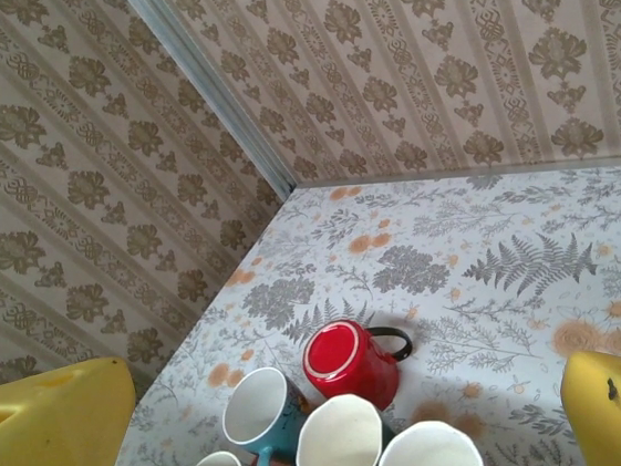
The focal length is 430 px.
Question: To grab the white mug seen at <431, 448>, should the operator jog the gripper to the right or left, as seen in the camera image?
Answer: right

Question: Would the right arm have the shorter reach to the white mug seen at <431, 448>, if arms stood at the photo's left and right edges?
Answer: yes

